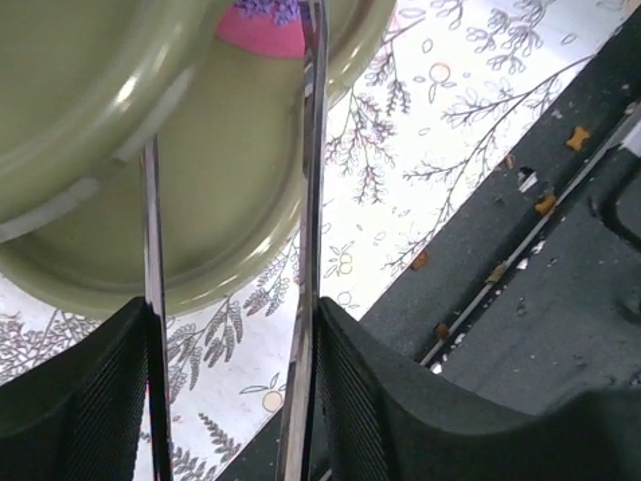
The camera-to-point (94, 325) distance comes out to 0.240 m.
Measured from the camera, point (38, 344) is 0.237 m away.
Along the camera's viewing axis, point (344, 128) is 0.258 m out.
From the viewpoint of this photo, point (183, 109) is 0.249 m away.
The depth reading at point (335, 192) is 0.254 m.
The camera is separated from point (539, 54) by 0.268 m.
